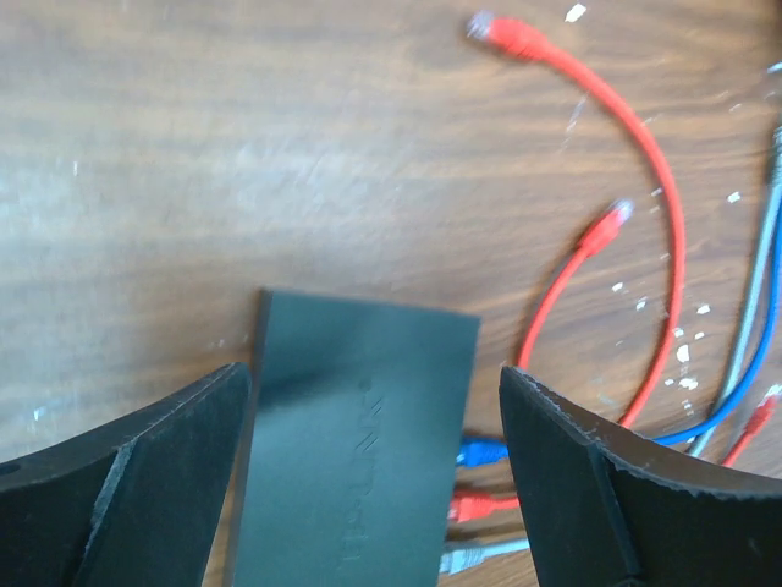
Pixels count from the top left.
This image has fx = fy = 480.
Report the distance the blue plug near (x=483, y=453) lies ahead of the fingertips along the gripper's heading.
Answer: 24 mm.
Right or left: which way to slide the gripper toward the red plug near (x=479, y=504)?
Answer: Right.
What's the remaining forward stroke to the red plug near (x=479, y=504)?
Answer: 6 mm.
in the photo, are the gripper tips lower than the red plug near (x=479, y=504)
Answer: No.
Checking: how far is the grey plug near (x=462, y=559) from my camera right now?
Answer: 253 mm.
